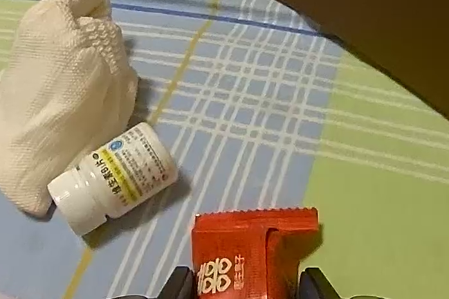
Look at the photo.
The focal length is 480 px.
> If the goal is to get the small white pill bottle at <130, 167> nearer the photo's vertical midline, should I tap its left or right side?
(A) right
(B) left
B
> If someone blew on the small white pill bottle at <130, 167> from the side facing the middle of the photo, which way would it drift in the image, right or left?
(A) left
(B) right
A
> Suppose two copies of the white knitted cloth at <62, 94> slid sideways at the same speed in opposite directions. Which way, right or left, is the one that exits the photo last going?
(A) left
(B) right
B
